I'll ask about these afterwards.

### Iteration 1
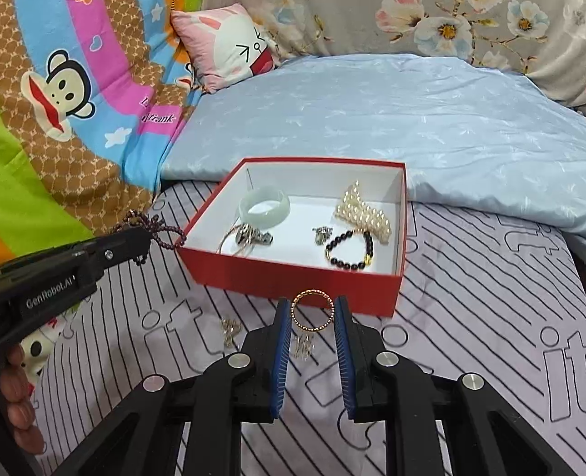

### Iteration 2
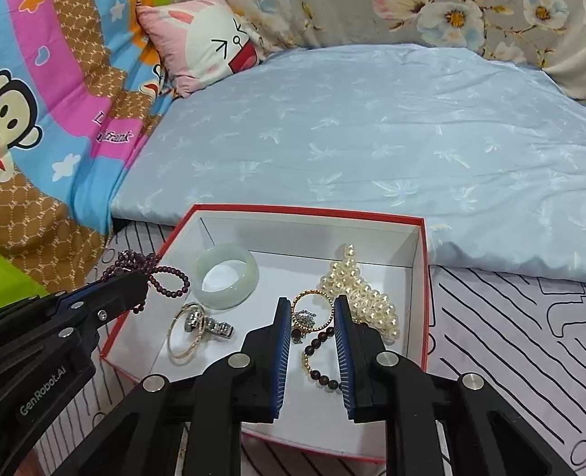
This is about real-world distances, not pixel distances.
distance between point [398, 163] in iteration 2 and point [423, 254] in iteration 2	17 cm
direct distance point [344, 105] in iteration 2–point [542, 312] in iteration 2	45 cm
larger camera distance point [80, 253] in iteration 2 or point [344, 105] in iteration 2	point [344, 105] in iteration 2
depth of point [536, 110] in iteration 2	42 cm
